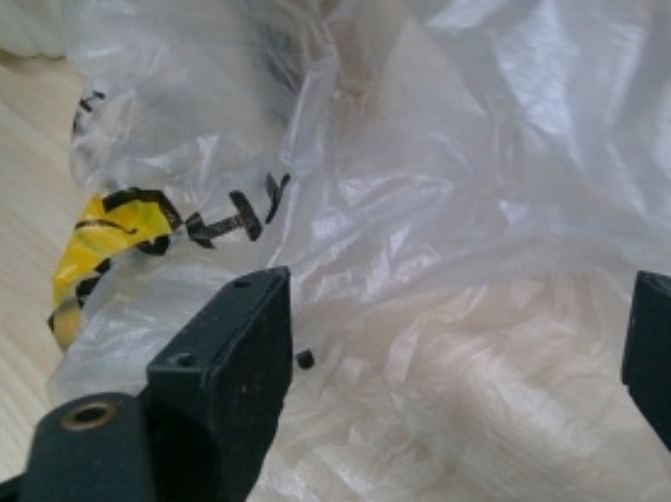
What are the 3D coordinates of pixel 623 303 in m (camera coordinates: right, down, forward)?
(0.111, 0.020, 0.191)

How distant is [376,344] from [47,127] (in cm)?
25.4

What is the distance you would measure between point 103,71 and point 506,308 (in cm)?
20.8

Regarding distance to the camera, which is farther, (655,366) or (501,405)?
(501,405)

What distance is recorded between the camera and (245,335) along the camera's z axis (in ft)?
0.260

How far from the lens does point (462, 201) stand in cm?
21.8

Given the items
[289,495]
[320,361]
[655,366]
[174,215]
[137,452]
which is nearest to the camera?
[137,452]

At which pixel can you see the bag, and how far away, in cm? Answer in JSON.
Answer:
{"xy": [498, 215], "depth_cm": 21.3}

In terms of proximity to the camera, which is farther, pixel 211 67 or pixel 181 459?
pixel 211 67

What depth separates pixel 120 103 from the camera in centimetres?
25.0

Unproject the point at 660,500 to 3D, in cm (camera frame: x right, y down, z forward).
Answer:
(9.9, 7.7, 14.8)

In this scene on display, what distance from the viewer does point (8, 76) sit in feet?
1.255

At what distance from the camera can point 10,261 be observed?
0.878 ft

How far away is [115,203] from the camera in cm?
23.8

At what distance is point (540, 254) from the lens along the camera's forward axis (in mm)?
204

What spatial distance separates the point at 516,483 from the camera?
0.160 m

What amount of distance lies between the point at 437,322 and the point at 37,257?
191mm
